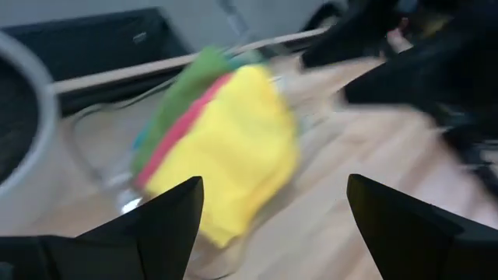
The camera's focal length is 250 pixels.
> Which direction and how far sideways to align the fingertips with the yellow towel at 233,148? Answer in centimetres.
2.7 to the left
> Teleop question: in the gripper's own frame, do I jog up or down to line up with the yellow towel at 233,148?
down
